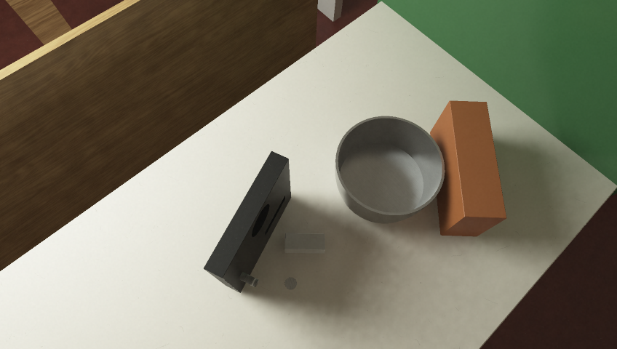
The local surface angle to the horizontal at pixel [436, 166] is 86 deg.
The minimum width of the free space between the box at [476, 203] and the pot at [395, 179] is 0.010 metres.
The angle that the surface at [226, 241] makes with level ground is 0 deg.
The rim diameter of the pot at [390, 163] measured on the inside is 0.183 metres.
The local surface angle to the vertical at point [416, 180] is 90 deg.
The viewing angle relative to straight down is 23 deg.
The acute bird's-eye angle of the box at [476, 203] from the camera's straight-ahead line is 1 deg.
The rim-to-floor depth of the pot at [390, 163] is 0.081 metres.
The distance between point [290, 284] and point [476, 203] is 0.339 metres.
